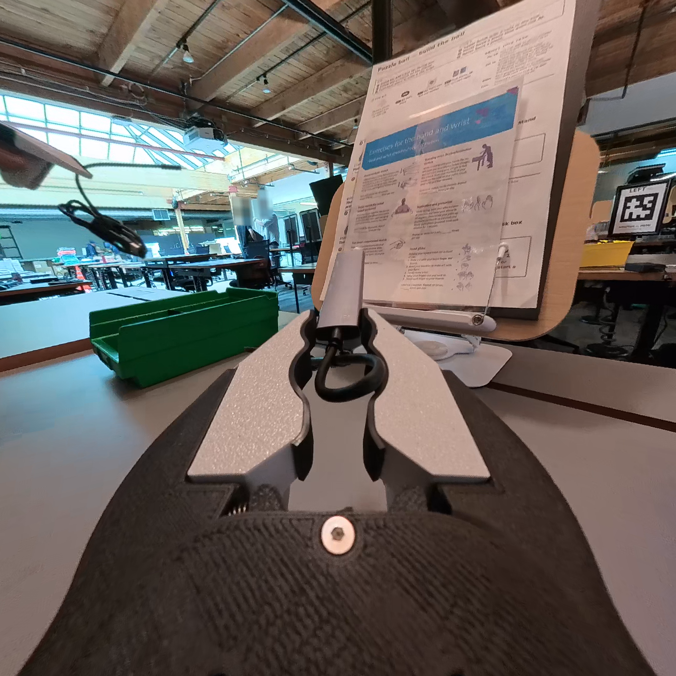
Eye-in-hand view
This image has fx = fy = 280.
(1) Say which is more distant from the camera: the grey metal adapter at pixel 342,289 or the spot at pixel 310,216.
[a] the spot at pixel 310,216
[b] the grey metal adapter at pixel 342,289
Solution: [a] the spot at pixel 310,216
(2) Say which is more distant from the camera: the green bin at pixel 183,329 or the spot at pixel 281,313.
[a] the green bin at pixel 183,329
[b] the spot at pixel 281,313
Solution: [b] the spot at pixel 281,313
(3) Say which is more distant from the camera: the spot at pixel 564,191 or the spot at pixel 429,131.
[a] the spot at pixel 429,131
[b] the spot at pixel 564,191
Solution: [a] the spot at pixel 429,131
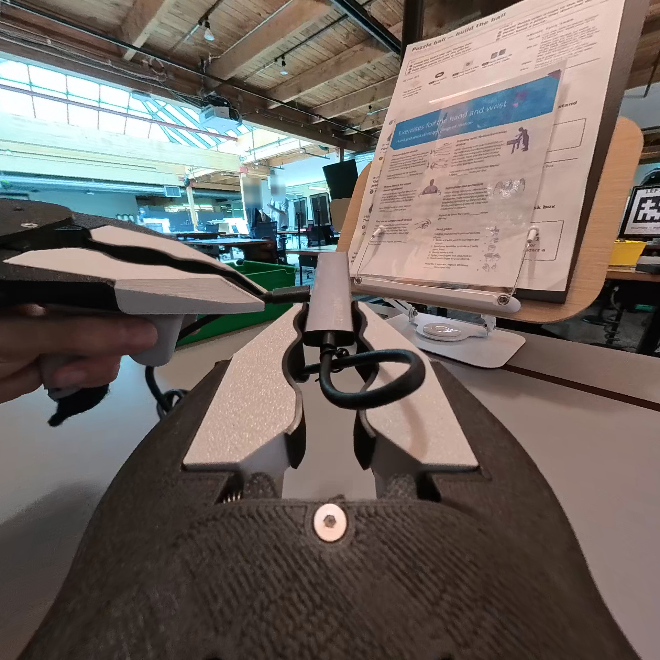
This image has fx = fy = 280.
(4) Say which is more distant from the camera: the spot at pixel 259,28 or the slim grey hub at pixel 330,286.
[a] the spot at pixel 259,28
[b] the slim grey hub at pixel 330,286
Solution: [a] the spot at pixel 259,28
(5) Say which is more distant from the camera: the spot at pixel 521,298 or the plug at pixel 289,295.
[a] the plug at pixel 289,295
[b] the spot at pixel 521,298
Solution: [b] the spot at pixel 521,298
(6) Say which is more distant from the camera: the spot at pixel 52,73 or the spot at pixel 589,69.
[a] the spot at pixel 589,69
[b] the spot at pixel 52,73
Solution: [b] the spot at pixel 52,73
